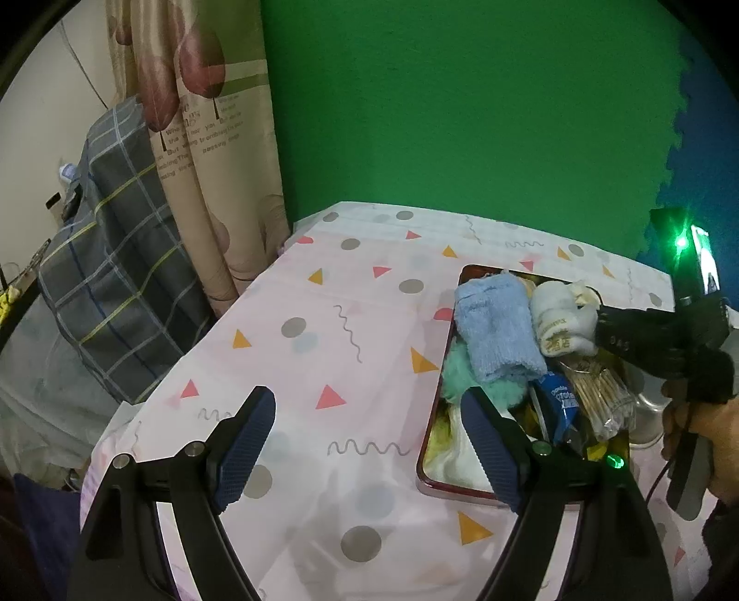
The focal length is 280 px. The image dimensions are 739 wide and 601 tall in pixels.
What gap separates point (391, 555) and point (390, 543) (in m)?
0.01

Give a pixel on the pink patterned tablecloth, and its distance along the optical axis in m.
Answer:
(350, 323), 0.326 m

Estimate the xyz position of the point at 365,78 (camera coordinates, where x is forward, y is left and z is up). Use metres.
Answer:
(0.380, 0.005, 0.419)

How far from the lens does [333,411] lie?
9.95 inches

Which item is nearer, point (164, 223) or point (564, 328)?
point (564, 328)

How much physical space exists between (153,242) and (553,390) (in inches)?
30.89

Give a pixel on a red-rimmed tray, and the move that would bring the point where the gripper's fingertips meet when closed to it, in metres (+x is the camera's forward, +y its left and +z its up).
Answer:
(455,491), offset (0.028, -0.059, -0.085)

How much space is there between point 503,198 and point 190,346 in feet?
2.56

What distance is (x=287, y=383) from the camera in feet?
0.92

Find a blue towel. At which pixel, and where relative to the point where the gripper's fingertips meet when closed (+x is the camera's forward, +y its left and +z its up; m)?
[494,333], offset (0.070, -0.096, 0.020)

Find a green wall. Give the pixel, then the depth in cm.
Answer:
[462, 115], 36.5 cm

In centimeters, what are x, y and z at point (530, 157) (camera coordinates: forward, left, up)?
(35.9, -26.5, 25.5)

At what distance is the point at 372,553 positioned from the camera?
0.533 ft

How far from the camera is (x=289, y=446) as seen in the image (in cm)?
23.1

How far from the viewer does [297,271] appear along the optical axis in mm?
412

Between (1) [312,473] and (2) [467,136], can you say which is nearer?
(1) [312,473]

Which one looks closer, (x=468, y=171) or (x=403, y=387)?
(x=403, y=387)

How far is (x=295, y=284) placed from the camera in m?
0.39

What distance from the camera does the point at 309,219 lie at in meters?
0.64

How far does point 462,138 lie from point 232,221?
40.4cm

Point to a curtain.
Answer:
(208, 138)

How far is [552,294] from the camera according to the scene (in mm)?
205

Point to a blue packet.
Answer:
(564, 398)
